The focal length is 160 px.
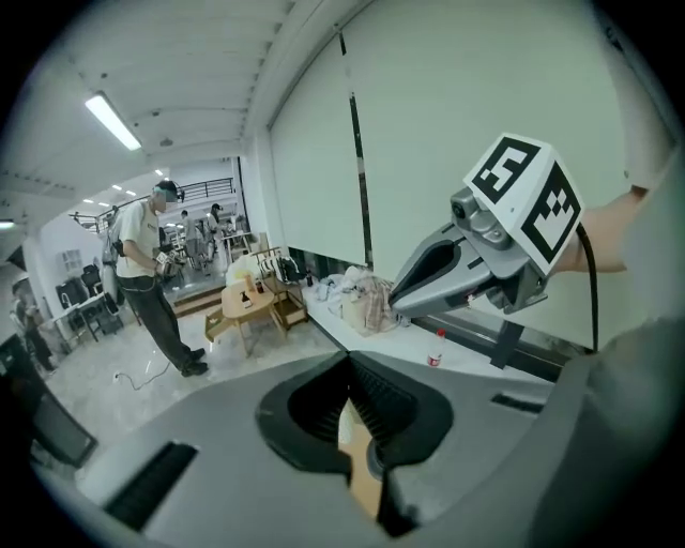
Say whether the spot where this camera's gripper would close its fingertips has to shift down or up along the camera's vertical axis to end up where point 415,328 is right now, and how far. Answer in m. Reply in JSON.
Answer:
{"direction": "down", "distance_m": 0.310}

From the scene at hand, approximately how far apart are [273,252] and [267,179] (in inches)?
42.02

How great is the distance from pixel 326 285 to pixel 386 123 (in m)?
1.31

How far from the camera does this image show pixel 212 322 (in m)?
1.25

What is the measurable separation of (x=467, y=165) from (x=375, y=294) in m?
0.77

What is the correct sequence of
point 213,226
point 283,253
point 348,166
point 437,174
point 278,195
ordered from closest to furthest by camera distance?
point 437,174, point 348,166, point 278,195, point 283,253, point 213,226

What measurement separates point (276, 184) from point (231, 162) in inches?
239.34

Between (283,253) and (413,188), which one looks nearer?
(413,188)

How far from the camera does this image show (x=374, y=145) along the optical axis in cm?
75.8

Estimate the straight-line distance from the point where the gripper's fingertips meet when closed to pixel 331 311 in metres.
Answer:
1.16

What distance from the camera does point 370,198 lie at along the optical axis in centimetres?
90.5

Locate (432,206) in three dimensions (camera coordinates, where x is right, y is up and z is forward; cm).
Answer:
(40.2, 30.1, 65.2)

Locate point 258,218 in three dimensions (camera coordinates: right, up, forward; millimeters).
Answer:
(-1544, 965, 2648)

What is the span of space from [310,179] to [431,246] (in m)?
1.47

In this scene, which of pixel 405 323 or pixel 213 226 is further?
pixel 213 226

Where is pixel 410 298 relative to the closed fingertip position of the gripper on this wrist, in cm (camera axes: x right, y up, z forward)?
(5.8, 2.7, 4.5)

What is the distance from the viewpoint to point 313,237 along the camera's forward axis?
1.60 metres

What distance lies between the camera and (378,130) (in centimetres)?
69.9

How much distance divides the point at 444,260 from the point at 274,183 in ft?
8.31

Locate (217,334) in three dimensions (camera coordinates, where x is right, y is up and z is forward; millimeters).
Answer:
(-1128, -558, 1181)

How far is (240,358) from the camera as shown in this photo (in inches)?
51.77

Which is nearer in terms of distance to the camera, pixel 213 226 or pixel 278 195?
pixel 278 195

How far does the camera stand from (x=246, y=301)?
4.278ft

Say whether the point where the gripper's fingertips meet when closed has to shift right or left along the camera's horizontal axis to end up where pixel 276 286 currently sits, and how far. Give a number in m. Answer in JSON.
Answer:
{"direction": "left", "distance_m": 0.678}

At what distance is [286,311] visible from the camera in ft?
5.93

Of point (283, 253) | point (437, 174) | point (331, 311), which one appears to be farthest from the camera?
point (283, 253)

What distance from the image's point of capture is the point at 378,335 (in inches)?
38.43
